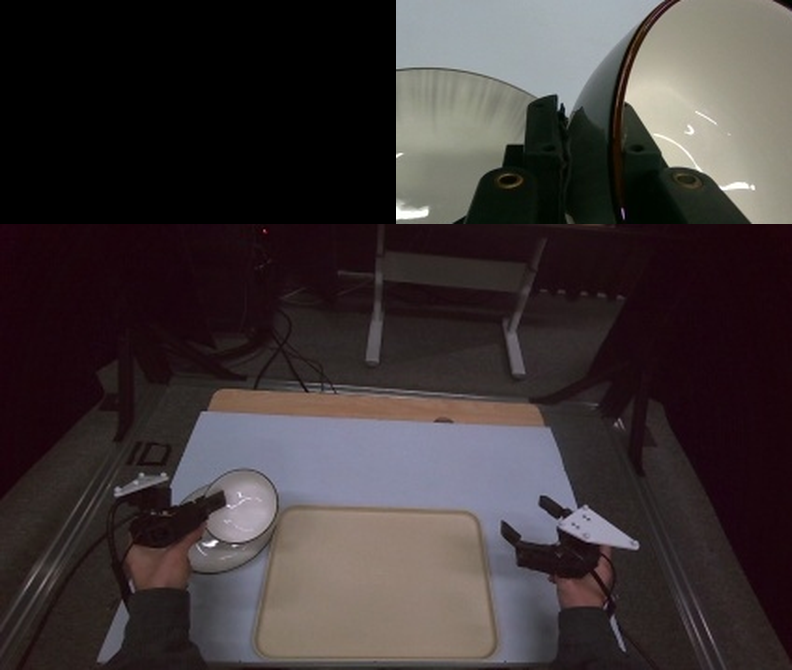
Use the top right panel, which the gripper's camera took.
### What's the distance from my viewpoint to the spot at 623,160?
8.1 cm.

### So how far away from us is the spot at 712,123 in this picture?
18.5 cm.

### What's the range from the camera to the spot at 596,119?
9.0 cm.

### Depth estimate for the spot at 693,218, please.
6.3 cm.

